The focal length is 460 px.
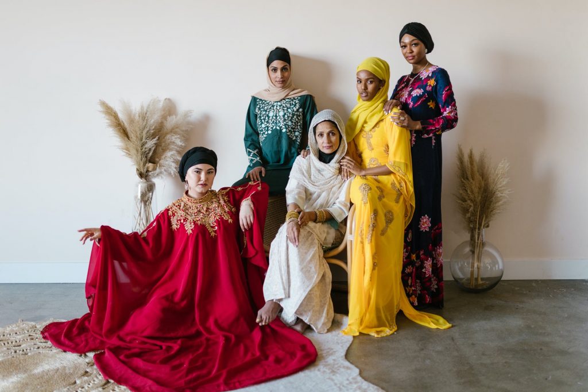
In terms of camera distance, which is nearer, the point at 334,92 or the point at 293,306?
the point at 293,306

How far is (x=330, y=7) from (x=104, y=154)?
6.57 feet

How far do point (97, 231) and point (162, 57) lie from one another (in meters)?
1.57

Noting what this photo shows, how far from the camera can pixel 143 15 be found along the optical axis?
342 cm

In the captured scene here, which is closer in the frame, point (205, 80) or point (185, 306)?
point (185, 306)

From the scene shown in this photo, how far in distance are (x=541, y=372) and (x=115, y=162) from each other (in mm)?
3049

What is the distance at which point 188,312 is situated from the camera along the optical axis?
247cm

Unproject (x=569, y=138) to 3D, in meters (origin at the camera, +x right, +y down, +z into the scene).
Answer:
(2.02, -0.42, 3.40)

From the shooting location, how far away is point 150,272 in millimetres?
2553

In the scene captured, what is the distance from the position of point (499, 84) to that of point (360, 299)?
6.47ft

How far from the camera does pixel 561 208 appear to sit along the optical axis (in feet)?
11.4

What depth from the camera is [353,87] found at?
133 inches

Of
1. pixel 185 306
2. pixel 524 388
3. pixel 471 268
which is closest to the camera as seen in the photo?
pixel 524 388

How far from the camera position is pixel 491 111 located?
3393 mm

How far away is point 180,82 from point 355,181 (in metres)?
1.61

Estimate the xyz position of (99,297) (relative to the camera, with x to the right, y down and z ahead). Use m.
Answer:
(-1.02, 0.53, 2.43)

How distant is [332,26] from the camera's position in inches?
131

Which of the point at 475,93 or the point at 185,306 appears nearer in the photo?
the point at 185,306

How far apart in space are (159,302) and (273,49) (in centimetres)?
192

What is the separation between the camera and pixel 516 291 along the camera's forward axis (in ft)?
10.5

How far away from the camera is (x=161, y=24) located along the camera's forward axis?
11.2ft

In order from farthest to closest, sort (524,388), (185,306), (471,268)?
(471,268), (185,306), (524,388)

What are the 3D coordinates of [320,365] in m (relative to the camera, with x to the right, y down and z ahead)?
(0.12, 0.77, 2.13)
